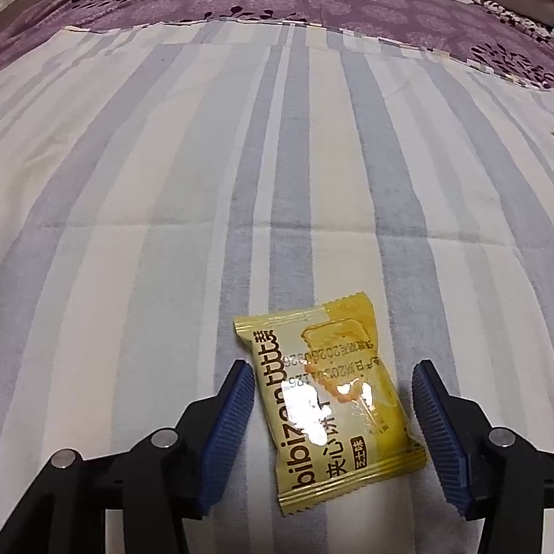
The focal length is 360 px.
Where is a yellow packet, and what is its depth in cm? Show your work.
Pixel: (334, 411)
Edges: (265, 415), (392, 384)
Size in pixels = √((392 − 265)² + (415 − 384)²) = 131 px
Actual size ≈ 4.6 cm
Distance = focal length × actual size ÷ size in pixels = 360 × 4.6 ÷ 131 = 12.6 cm
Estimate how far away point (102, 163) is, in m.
0.178
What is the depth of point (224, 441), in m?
0.077
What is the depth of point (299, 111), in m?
0.229
